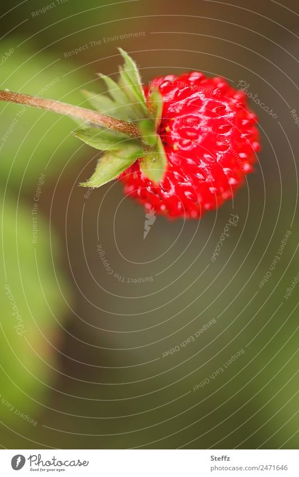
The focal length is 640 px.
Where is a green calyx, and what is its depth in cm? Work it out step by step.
Pixel: (124, 142)
Edges: (124, 171), (126, 53)
Apparent span = sqrt((126 - 124)^2 + (171 - 53)^2) = 118 px
Actual span: about 1.0 cm
Depth = focal length * actual span / apparent span = 640 * 1.0 / 118 = 5.4 cm
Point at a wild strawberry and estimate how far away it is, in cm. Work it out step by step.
Pixel: (198, 146)
Edges: (172, 217), (222, 80)
Apparent span = sqrt((222 - 172)^2 + (217 - 80)^2) = 146 px
Actual span: about 1.3 cm
Depth = focal length * actual span / apparent span = 640 * 1.3 / 146 = 5.7 cm
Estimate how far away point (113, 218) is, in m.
0.084
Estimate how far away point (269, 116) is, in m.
0.086
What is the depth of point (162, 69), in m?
0.084
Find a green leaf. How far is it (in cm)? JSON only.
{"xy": [132, 81], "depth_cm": 5.6}
